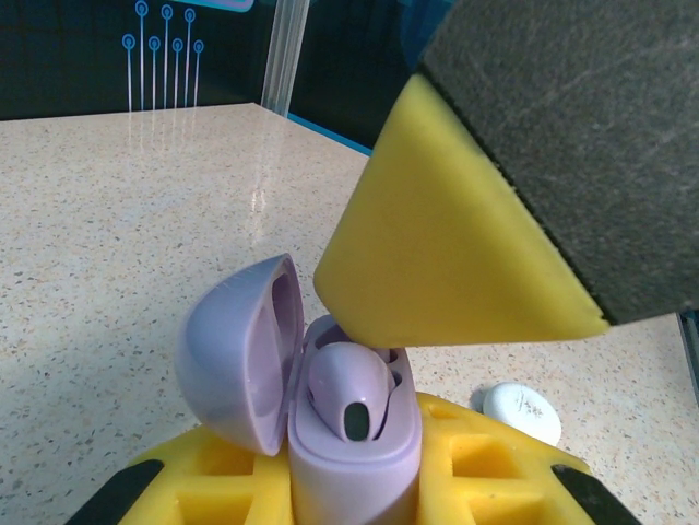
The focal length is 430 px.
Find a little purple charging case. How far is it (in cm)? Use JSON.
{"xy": [355, 465], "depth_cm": 5.6}
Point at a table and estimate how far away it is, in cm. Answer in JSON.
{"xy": [131, 219], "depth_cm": 36.2}
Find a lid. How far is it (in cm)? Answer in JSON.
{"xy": [235, 350], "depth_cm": 5.6}
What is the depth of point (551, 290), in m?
0.05
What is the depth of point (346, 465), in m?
0.06
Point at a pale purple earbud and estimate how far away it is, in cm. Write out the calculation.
Position in the image: (350, 385)
Opposite edges: (333, 431), (361, 346)
Apparent size = √((361 − 333)² + (431 − 346)²) = 89 px
True size ≈ 1.3 cm
Distance = focal length × true size ÷ apparent size = 430 × 1.3 ÷ 89 = 6.3 cm
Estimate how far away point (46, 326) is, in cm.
25.0
